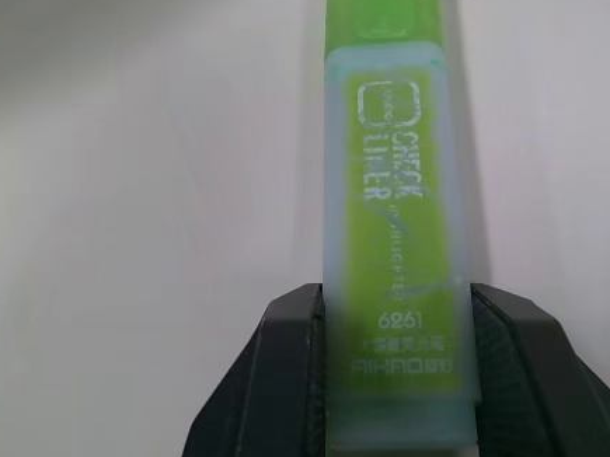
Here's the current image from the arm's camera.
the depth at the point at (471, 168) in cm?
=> roughly 11.3 cm
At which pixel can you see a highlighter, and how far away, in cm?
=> (393, 205), 9.1 cm
